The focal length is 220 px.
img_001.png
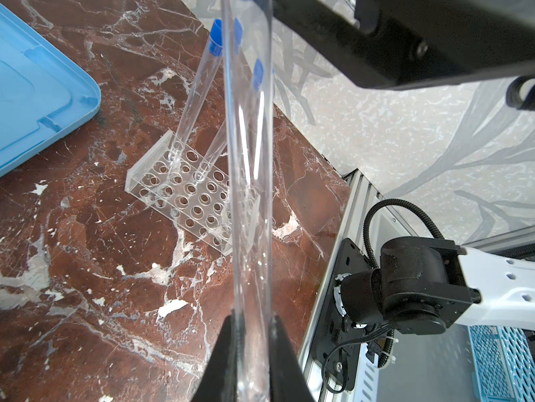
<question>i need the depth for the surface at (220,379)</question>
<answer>62 mm</answer>
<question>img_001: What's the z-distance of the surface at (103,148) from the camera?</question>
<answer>240 mm</answer>
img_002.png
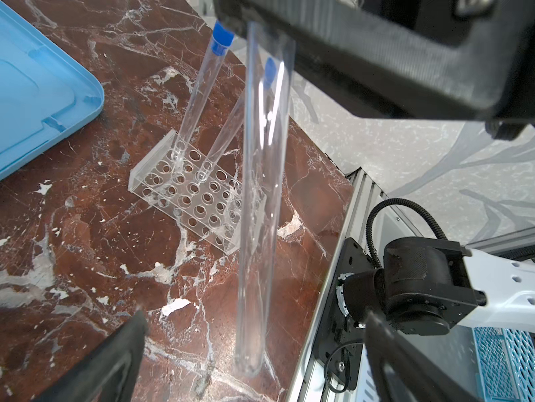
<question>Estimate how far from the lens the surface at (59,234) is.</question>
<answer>188 mm</answer>
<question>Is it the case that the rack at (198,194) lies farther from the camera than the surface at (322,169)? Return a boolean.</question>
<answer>false</answer>
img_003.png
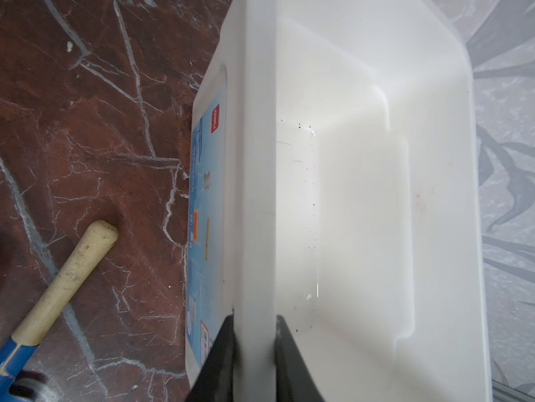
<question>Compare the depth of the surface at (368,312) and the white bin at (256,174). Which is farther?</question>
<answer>the surface at (368,312)</answer>
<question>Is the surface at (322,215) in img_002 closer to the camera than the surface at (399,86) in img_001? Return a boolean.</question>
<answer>false</answer>
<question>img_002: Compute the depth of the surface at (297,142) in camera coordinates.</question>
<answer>460 mm</answer>
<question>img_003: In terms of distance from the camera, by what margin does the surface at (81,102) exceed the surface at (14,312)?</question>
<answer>29 mm</answer>
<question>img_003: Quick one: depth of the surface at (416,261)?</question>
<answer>246 mm</answer>
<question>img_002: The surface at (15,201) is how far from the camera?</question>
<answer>180 mm</answer>
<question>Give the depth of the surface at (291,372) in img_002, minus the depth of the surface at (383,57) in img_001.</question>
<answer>164 mm</answer>
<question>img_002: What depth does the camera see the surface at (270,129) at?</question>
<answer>75 mm</answer>
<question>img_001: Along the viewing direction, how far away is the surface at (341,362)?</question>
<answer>294 mm</answer>
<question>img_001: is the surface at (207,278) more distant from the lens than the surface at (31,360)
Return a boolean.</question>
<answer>true</answer>
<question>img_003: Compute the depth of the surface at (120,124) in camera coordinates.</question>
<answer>201 mm</answer>
